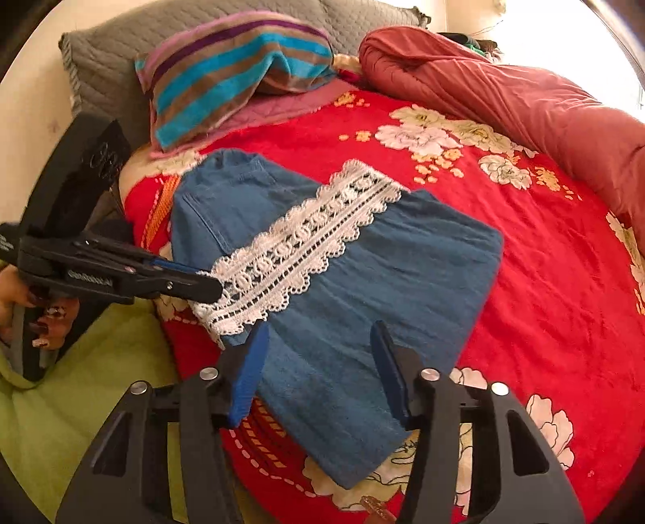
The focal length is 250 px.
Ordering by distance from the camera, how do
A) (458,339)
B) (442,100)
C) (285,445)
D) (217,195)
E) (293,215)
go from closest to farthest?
(285,445) < (458,339) < (293,215) < (217,195) < (442,100)

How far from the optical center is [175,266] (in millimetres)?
165

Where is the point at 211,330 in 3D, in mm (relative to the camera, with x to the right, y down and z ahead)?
(-70, 42, 144)

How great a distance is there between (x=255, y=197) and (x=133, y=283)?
0.573 ft

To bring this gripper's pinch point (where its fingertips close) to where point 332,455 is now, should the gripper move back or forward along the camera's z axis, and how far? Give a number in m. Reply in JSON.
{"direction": "back", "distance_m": 0.028}

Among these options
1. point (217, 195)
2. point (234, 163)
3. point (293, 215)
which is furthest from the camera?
point (234, 163)

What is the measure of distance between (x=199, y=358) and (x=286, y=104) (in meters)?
0.659

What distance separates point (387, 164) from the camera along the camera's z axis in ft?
1.052

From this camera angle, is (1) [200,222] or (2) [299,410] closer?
(2) [299,410]

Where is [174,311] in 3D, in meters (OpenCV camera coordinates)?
(-0.128, 0.041, 0.189)

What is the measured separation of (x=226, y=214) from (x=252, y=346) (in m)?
0.163

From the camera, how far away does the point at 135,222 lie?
29.2cm

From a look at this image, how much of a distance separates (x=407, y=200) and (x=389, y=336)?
15.0cm

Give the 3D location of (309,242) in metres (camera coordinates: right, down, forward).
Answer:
(-0.008, -0.018, 0.189)

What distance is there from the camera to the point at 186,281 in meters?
0.143

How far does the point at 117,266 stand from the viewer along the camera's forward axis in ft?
0.306

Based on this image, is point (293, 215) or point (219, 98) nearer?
point (293, 215)

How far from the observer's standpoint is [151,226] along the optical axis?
0.266 m

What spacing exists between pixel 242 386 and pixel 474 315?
15.6 centimetres

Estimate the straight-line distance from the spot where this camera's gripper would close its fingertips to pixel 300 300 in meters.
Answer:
0.042

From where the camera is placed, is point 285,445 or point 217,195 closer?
point 285,445

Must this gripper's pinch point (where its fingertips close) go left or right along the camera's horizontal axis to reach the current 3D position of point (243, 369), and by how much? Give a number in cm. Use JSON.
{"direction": "left", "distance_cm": 2.9}

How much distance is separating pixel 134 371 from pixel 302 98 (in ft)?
2.340

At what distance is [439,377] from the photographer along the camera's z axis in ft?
0.232

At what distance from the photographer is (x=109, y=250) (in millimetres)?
141

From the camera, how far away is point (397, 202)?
208 mm

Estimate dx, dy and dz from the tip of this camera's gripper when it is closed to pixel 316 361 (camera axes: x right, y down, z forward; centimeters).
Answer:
(-0.3, 2.1, 1.2)
